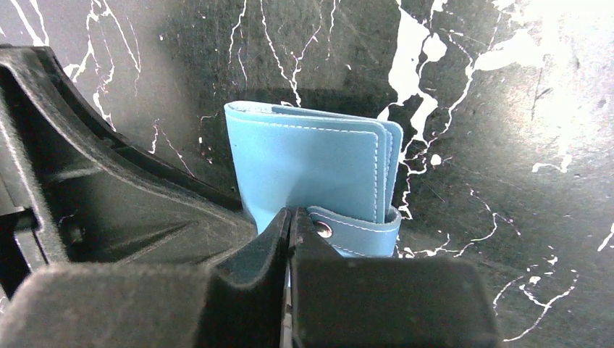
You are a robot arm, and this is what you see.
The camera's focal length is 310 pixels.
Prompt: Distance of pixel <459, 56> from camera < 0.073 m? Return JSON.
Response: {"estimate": false}

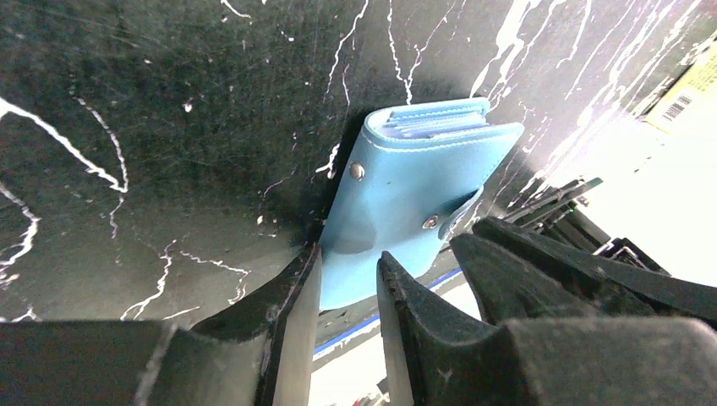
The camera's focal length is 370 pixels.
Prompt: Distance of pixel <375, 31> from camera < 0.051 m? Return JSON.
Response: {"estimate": false}

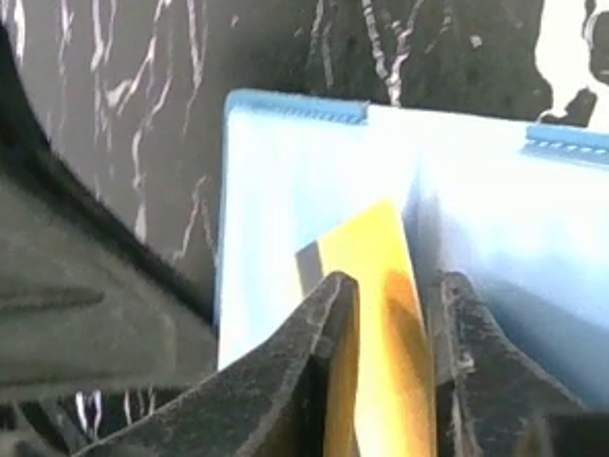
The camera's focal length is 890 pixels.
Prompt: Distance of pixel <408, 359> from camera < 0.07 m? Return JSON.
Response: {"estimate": false}

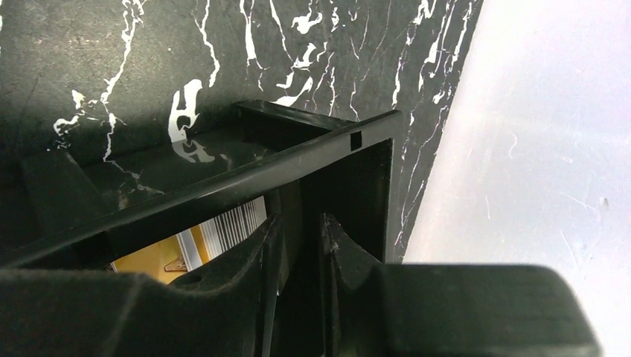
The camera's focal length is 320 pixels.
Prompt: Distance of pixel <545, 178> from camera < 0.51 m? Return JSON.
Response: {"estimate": true}

